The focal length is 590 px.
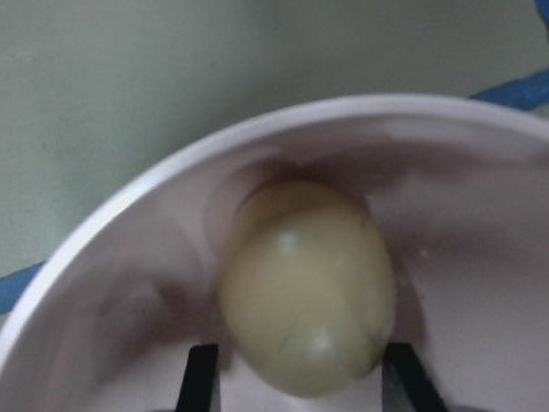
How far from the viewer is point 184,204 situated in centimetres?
15.8

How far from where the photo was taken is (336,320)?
14.0 centimetres

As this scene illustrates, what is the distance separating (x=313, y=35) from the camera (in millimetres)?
166

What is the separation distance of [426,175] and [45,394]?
0.364ft

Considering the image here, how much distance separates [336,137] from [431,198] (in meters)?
0.03

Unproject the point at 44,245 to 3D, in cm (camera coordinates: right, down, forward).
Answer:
(-6.6, 1.1, 16.9)

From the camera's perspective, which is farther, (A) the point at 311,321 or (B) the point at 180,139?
(B) the point at 180,139

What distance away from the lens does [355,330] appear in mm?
141

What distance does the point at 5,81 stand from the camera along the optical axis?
162mm

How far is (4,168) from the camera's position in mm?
165

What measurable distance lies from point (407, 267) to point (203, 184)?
2.42 inches

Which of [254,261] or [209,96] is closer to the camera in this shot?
[254,261]

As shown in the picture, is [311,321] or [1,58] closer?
[311,321]

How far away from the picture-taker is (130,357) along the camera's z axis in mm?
161

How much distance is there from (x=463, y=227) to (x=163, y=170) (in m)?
0.08

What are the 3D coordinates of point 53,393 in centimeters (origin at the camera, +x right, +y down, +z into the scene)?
(-5.4, 4.6, 14.7)

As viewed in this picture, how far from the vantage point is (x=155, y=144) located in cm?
16.7

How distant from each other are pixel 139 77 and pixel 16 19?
0.122ft

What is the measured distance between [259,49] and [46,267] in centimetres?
8.5

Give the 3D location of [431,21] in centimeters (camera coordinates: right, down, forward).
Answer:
(4.5, -5.2, 16.8)

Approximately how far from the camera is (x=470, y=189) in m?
0.16
